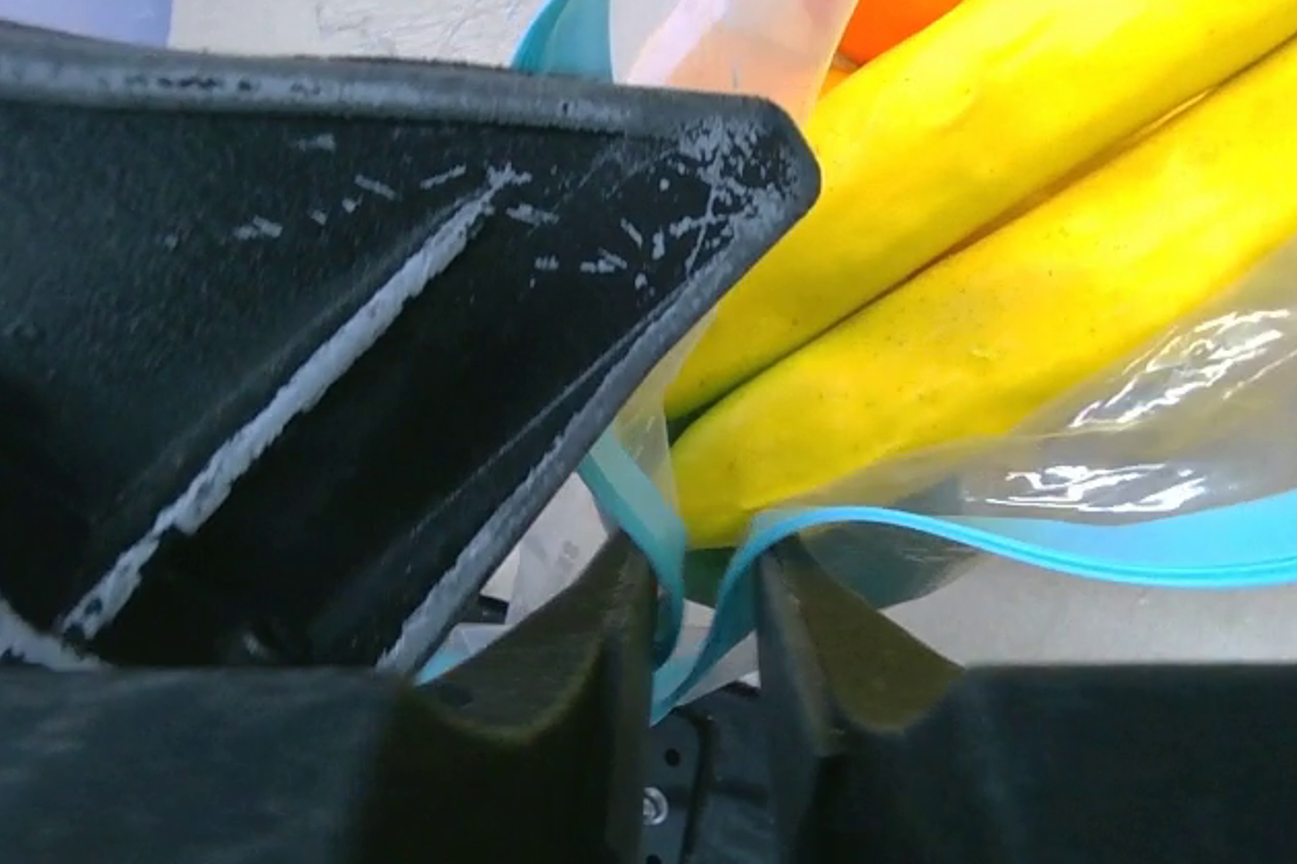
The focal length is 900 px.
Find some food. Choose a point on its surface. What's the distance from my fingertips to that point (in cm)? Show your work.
Where the fingertips would meet: at (706, 553), depth ≈ 14.8 cm
Food: at (1038, 306), depth ≈ 13.5 cm
Ahead = object depth - fingertip depth = 13.5 - 14.8 = -1.3 cm
Right of the fingertips ≈ 5.0 cm
Down from the fingertips ≈ -4.0 cm
Total distance = sqrt(ahead^2 + right^2 + down^2) = sqrt((-1.3)^2 + 5.0^2 + (-4.0)^2) = 6.5 cm
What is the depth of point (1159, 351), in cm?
13.4
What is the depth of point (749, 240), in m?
0.093
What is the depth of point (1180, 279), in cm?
13.0
